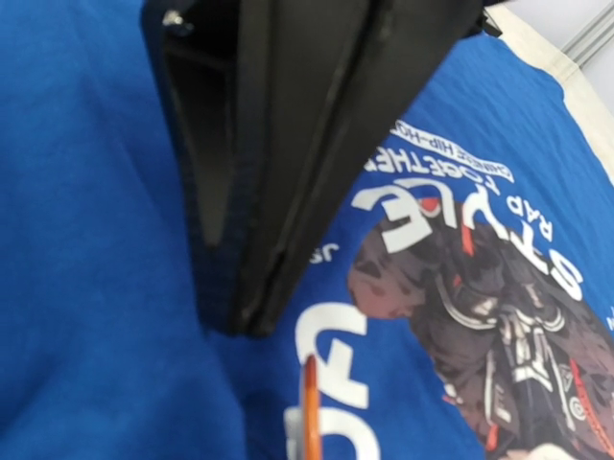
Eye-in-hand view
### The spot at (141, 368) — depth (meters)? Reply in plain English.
The spot at (141, 368) lies at roughly 0.101 meters from the camera.

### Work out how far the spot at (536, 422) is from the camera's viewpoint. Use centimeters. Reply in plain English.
The range from the camera to the spot at (536, 422) is 16.3 centimeters.

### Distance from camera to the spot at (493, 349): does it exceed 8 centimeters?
yes

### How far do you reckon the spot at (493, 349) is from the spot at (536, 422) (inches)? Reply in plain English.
The spot at (493, 349) and the spot at (536, 422) sit about 1.2 inches from each other.

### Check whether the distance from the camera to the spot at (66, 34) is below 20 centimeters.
yes

